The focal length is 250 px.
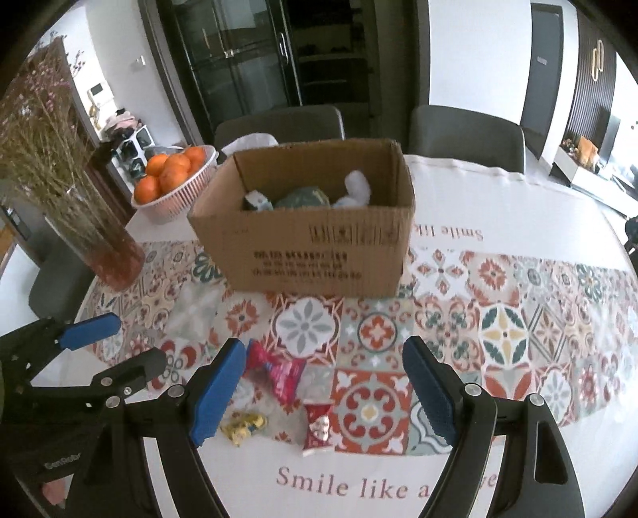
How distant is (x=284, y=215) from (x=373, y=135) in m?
1.611

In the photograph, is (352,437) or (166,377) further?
(166,377)

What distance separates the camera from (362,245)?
9.21 inches

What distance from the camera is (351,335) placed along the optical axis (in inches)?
11.69

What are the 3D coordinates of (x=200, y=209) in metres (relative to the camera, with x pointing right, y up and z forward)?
(-0.143, 0.076, 0.254)

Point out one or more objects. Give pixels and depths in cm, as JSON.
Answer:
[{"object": "red-pink crinkled packet", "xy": [279, 370], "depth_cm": 25.7}, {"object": "small red packet", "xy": [317, 424], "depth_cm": 22.4}, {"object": "yellow soft toy", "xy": [243, 426], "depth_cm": 22.5}, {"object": "open cardboard box", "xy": [311, 243], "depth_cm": 24.1}]

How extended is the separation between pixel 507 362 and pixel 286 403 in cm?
28.6

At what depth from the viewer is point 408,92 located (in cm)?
113.3

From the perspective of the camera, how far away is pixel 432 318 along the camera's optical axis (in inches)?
11.53

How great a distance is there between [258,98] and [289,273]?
147.9cm

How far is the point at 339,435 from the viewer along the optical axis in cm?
22.9

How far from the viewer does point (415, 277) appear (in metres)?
0.332

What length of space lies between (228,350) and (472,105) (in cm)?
152.4

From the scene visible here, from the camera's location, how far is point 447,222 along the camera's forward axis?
1.261 ft

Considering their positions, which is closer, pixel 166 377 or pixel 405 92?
pixel 166 377

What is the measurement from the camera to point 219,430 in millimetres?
241

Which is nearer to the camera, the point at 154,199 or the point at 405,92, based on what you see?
the point at 154,199

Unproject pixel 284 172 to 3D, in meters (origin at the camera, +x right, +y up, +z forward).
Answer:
(-0.055, 0.148, 0.332)
